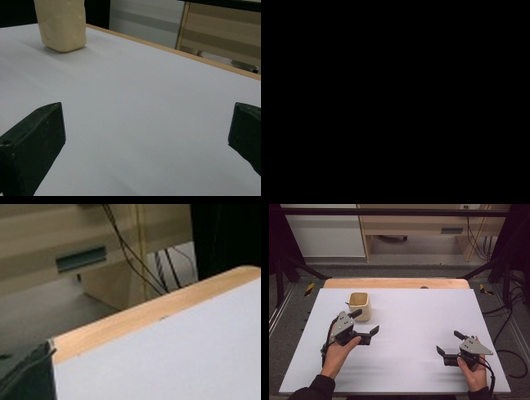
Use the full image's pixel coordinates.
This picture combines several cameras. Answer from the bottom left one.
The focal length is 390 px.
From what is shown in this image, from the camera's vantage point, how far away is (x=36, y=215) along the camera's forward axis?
4.872 feet

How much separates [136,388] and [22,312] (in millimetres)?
1853

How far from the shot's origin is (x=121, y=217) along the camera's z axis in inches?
66.74

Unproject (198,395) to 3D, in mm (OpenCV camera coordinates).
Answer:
(61, 84, 341)

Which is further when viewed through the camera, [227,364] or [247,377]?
[227,364]

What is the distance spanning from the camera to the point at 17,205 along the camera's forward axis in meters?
1.435

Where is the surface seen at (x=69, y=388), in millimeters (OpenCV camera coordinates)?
(-56, 82, 378)

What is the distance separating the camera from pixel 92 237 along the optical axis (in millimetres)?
1639

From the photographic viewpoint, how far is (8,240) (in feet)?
4.778

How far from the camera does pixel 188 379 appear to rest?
367mm

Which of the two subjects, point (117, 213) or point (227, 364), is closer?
point (227, 364)

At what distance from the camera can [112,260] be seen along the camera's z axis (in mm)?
1731

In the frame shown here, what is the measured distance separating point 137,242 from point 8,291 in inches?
23.16

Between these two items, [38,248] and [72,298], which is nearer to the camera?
[38,248]

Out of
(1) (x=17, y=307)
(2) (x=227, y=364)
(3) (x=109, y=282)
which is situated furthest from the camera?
(1) (x=17, y=307)

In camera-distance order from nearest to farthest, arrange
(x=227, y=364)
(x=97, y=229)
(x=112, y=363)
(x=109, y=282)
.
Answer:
1. (x=227, y=364)
2. (x=112, y=363)
3. (x=97, y=229)
4. (x=109, y=282)

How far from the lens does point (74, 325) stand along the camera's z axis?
1.936 meters

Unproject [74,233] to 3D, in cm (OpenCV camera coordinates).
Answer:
(-20.6, -26.1, 159.2)

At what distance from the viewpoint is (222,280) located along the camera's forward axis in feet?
2.137

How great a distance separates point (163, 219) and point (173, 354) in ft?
4.880

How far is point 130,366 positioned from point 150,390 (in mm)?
47

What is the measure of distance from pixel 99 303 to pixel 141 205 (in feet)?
2.056

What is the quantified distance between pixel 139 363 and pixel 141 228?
1421 millimetres
